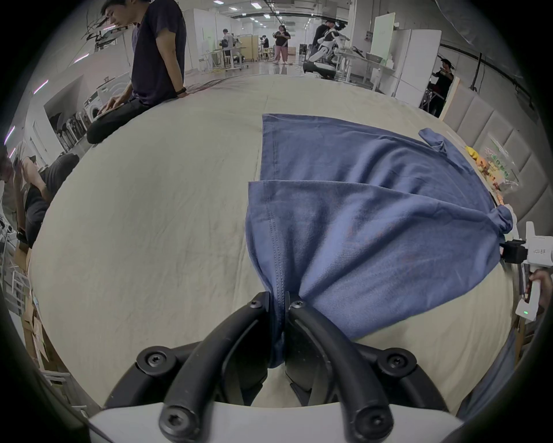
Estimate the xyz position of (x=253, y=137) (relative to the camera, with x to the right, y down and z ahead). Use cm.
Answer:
(-3.6, -13.2, 23.5)

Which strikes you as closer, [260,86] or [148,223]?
[148,223]

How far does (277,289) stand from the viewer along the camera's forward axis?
0.376ft

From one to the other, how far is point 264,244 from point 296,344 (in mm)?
83

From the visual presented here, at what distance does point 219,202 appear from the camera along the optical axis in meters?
0.168

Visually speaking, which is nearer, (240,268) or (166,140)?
(240,268)

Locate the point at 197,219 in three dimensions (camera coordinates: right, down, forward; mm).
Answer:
(-82, -3, 157)

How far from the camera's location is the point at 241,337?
0.198 feet

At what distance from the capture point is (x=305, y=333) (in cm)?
6.4

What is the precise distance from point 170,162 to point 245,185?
143mm

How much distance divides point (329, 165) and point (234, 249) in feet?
0.501

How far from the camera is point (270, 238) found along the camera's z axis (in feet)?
0.457

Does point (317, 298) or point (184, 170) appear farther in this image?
point (184, 170)

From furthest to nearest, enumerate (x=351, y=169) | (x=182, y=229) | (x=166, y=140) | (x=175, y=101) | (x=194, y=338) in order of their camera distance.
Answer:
(x=175, y=101) > (x=166, y=140) > (x=351, y=169) > (x=182, y=229) > (x=194, y=338)

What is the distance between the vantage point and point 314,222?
14.8cm

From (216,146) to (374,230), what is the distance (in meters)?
0.240

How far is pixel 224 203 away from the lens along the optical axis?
16.8 centimetres

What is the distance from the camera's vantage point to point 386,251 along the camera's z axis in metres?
0.134

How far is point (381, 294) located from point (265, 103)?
41.8cm

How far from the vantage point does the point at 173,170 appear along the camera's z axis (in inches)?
7.80

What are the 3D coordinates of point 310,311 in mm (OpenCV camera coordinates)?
(18, 48, 78)

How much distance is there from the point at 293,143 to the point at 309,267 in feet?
0.579

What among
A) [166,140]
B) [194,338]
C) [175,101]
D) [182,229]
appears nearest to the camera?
[194,338]
